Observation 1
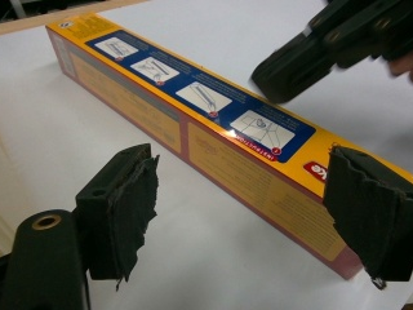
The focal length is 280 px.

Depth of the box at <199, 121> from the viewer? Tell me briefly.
The camera is 7.5 inches from the box at <199, 121>.

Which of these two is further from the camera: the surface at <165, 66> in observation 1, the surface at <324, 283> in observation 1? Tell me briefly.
I'd go with the surface at <165, 66> in observation 1.

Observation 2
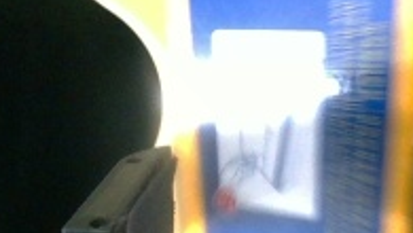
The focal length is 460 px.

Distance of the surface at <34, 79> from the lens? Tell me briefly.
About 29.1 inches from the camera.

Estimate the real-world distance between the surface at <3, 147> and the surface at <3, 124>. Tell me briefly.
Approximately 1.5 inches.

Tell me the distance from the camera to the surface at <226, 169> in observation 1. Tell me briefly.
Maybe 7.8 inches.

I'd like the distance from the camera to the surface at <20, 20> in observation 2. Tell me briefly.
Looks like 29.6 inches.

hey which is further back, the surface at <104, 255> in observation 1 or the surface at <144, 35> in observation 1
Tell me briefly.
The surface at <144, 35> in observation 1 is farther.

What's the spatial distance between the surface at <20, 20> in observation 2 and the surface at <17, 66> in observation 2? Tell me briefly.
It comes to 2.8 inches.

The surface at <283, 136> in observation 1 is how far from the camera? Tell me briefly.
Depth: 7.1 inches.

